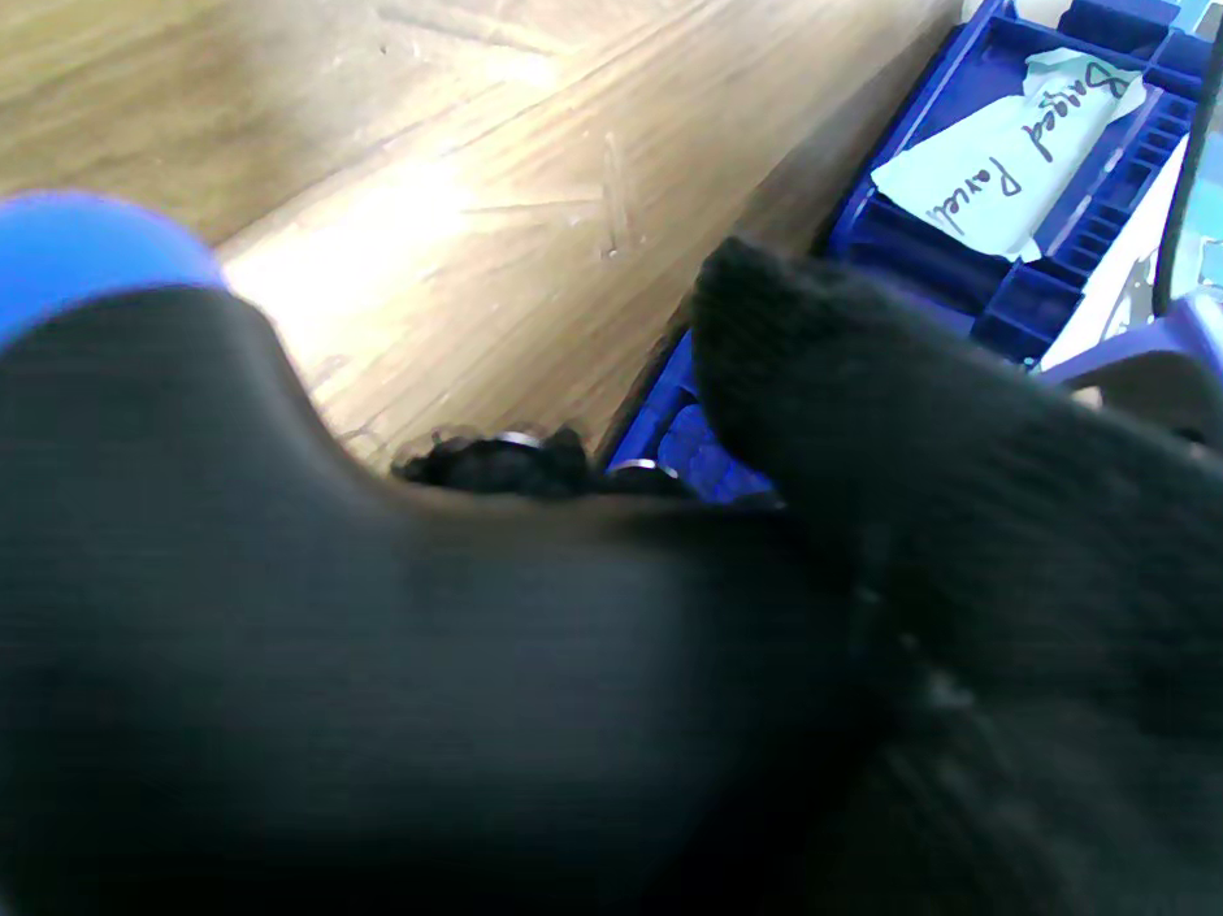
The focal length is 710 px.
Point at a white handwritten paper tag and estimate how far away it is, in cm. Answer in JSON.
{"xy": [980, 179], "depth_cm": 40.0}
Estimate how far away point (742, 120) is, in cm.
28.1
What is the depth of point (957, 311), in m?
0.399
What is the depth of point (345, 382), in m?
0.186
